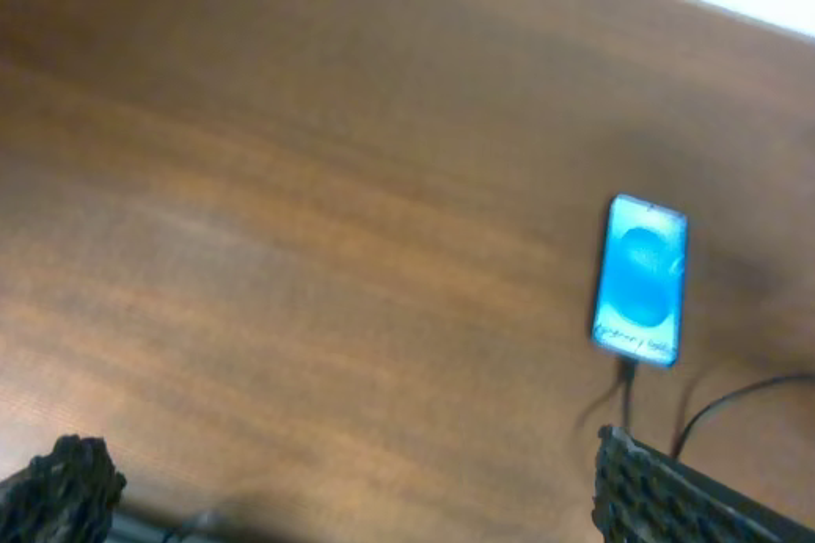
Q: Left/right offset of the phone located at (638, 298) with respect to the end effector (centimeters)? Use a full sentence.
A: Measured left/right from the fingertips, the phone located at (638, 298) sits 24.8 centimeters right.
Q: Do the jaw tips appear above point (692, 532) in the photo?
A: Yes.
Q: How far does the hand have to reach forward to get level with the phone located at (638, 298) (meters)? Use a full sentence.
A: Projected onto the approach axis, the distance from the fingertips to the phone located at (638, 298) comes to 0.329 meters.
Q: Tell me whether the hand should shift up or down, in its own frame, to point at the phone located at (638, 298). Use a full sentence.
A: To aim directly at the phone located at (638, 298), the end effector must shift, in its own frame, down.
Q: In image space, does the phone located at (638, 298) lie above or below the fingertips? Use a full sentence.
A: In the photo, the phone located at (638, 298) is above the fingertips.
